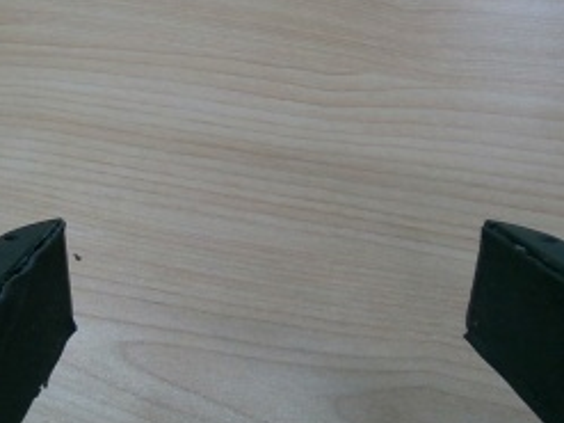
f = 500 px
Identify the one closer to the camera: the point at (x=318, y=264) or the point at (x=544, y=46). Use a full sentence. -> Of the two, the point at (x=318, y=264) and the point at (x=544, y=46), the one nearest the camera is the point at (x=318, y=264).
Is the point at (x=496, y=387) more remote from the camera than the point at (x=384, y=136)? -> no
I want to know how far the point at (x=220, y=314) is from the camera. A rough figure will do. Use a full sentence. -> From where the picture was taken, the point at (x=220, y=314) is about 14 cm away.
